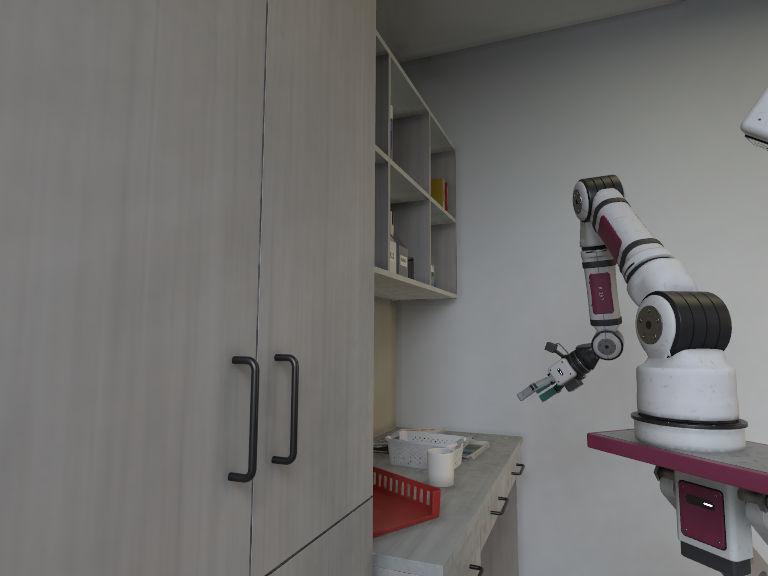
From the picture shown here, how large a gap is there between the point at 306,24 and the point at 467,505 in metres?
1.145

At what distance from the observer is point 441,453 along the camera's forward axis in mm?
1488

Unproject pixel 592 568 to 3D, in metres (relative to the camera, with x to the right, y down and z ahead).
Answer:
(0.849, 1.142, 2.000)

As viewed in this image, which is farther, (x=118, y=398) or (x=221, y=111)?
(x=221, y=111)

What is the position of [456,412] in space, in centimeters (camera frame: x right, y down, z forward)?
(33.5, 57.5, 226.7)

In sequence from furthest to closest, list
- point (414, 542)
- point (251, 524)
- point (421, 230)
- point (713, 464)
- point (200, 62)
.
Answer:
point (421, 230), point (414, 542), point (713, 464), point (251, 524), point (200, 62)

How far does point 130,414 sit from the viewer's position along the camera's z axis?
0.469 m

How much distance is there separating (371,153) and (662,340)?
0.655 m

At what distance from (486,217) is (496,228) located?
0.236ft

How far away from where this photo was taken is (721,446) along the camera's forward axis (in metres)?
0.752

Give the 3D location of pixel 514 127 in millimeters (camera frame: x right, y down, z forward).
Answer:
(609, -749, 2292)

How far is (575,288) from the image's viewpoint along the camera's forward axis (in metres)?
2.126

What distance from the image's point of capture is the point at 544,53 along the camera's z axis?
227.3cm

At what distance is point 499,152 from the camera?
7.571 feet

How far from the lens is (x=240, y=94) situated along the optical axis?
63.9 centimetres

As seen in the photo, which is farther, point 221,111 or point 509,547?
point 509,547

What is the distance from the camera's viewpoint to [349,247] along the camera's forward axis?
92.7 centimetres

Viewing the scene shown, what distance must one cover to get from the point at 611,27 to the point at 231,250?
2.256m

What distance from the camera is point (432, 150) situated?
7.803 ft

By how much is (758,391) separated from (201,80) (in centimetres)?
216.0

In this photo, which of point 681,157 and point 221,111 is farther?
point 681,157

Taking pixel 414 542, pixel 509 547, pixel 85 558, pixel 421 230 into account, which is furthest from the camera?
pixel 509 547

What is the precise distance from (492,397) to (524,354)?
0.794 feet
